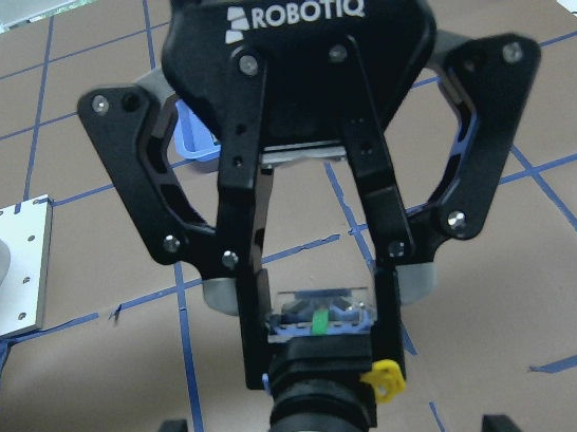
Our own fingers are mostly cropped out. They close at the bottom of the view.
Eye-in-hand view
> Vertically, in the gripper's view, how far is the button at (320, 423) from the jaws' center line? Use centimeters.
1.2 cm up.
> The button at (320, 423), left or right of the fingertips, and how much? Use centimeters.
0.5 cm left.
